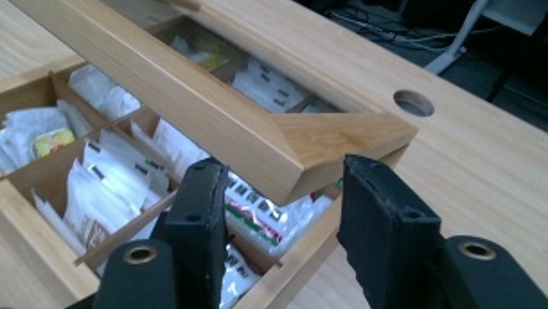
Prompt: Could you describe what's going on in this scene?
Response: A wooden box with a window in its raised lid sits on a light wood surface, its compartments filled with small packets. Two black gripper fingers reach in from the bottom of the view, near a corner of the lid. Some cables lie in the dark area beyond the table.

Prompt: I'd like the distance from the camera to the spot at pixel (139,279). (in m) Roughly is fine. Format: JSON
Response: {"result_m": 0.06}

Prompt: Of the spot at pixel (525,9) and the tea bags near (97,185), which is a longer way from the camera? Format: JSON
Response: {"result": "spot at pixel (525,9)"}

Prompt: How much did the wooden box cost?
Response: The photo can't show its price.

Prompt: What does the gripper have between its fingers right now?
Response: The corner of the lid appears between them, but whether it's gripped isn't clear.

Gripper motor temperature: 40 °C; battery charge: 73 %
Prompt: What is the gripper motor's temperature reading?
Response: 40 °C

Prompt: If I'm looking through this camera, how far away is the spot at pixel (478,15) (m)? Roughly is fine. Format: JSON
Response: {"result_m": 1.84}

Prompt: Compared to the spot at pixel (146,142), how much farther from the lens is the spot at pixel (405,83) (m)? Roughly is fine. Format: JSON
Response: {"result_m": 0.25}

